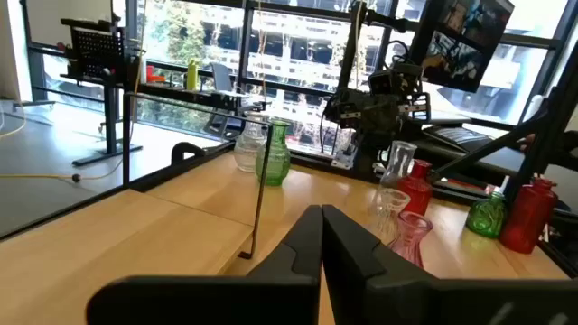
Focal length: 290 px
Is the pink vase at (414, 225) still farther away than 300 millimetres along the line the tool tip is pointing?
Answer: No.
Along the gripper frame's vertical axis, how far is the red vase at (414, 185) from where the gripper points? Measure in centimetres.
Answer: 15.0 down
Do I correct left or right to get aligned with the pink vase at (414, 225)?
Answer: right
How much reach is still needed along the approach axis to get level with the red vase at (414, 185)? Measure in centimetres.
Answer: 36.8
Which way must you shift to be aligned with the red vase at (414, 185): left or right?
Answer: right
